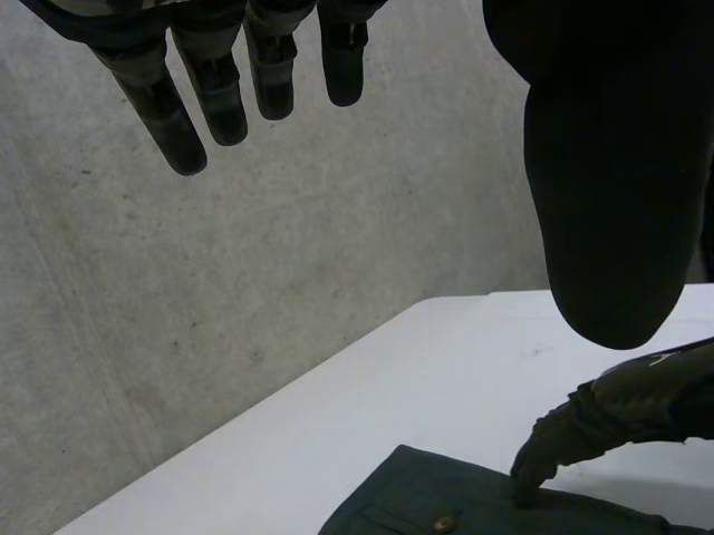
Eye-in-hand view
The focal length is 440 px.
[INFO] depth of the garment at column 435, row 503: 36 centimetres
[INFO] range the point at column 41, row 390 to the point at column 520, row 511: 57 centimetres
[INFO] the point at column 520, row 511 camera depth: 32 centimetres
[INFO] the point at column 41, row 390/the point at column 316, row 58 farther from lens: The point at column 316, row 58
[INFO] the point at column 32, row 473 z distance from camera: 54 centimetres
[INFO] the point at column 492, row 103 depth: 129 centimetres
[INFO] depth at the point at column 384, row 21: 102 centimetres
